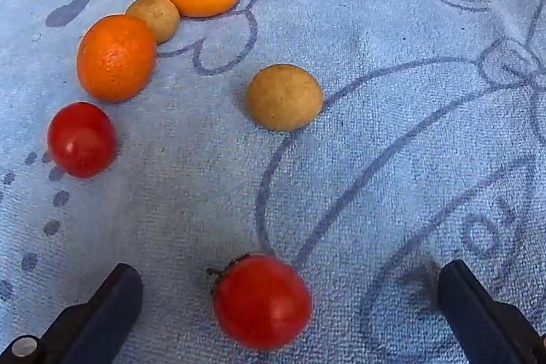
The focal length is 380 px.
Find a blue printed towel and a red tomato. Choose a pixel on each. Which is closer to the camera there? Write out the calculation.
Blue printed towel: at (416, 31), depth ≈ 18.1 cm
Red tomato: at (261, 301), depth ≈ 9.5 cm
Depths: 9.5 < 18.1
Answer: red tomato
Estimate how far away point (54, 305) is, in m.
0.10
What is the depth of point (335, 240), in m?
0.12
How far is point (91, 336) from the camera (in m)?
0.07
